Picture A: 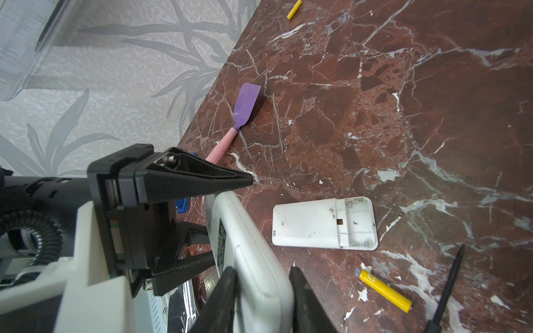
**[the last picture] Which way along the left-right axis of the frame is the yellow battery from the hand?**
right

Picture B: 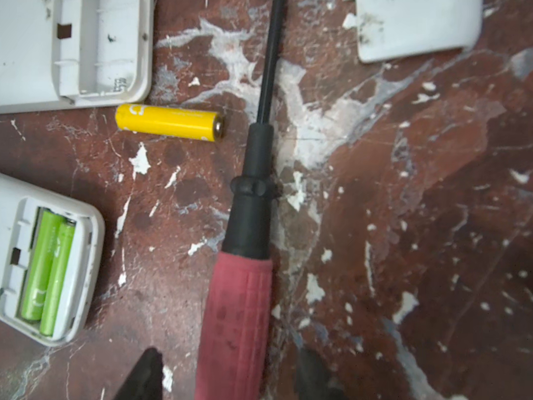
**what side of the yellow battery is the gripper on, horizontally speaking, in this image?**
right

